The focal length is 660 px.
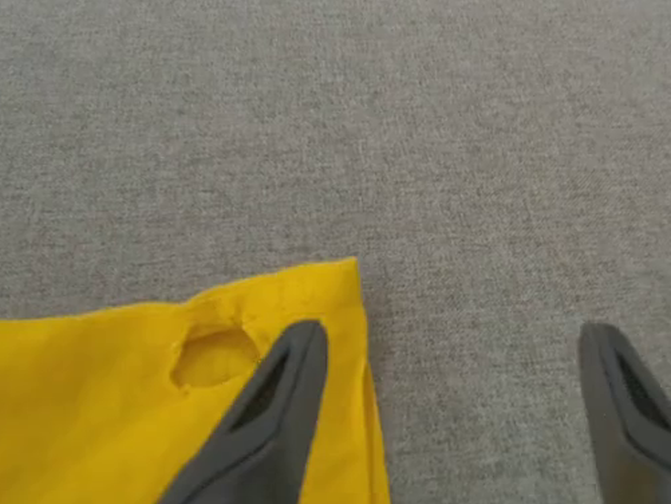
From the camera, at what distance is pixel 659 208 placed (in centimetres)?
17.8

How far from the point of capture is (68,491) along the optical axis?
0.445ft

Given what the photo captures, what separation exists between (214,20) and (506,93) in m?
0.11

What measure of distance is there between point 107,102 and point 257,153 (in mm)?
53

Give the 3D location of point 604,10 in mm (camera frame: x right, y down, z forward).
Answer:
(104, -95, 244)

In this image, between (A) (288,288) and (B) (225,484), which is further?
(A) (288,288)

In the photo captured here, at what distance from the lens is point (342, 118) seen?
8.07 inches

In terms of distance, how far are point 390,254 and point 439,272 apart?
14 millimetres

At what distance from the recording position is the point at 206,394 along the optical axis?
144mm

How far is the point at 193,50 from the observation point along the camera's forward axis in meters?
0.23

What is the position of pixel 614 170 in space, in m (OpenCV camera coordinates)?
(0.083, -0.024, 0.187)

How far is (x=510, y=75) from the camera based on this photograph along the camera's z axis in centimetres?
21.7

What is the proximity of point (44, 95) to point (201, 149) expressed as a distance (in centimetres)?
5.7

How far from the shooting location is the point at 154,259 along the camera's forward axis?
173 mm

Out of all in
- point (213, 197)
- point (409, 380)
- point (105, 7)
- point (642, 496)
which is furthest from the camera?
point (105, 7)

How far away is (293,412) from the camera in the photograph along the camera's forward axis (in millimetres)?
90

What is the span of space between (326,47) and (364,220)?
82 millimetres

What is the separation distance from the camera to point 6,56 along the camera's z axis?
0.773 ft

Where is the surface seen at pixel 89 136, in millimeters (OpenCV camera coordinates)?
(-70, -33, 205)

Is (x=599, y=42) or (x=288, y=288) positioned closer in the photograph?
(x=288, y=288)

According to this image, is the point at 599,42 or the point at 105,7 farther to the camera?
the point at 105,7

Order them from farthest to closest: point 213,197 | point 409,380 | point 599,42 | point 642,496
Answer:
point 599,42
point 213,197
point 409,380
point 642,496

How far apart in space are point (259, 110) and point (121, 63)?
5.3 cm
